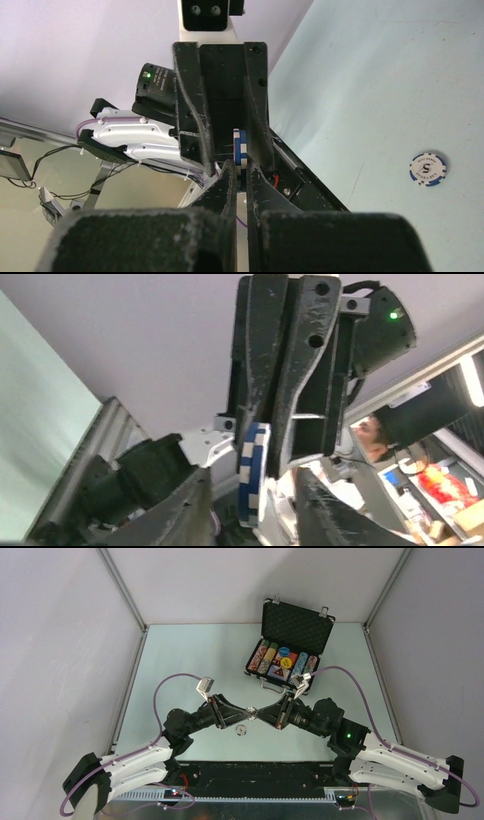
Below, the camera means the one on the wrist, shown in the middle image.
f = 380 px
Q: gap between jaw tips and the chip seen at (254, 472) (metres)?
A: 0.017m
